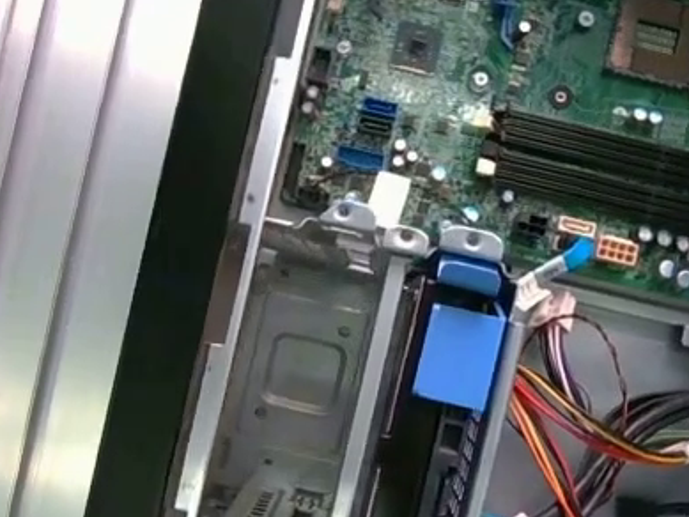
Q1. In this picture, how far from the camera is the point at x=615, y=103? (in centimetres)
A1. 33.7 centimetres

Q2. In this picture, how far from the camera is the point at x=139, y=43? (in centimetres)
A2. 36.2 centimetres

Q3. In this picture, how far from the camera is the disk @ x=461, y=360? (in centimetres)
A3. 19.1 centimetres

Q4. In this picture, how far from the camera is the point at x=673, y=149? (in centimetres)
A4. 32.8 centimetres

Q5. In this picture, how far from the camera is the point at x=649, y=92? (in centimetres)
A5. 33.7 centimetres

